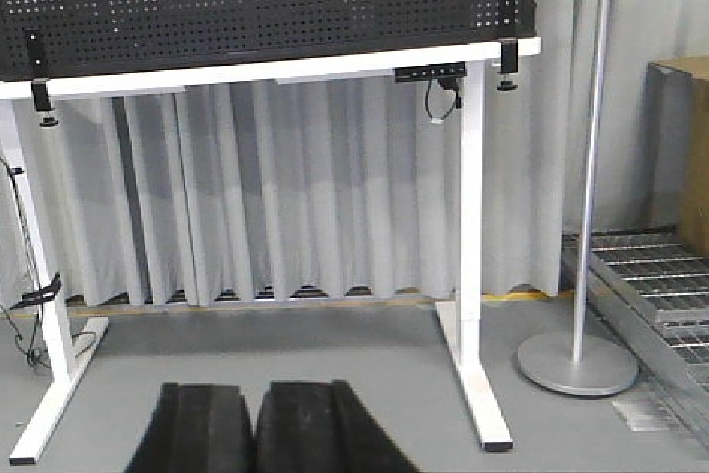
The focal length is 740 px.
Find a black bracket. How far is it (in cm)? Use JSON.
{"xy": [33, 38], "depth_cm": 138.3}
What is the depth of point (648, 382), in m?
1.74
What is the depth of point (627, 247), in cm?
203.5
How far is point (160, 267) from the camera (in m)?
2.27
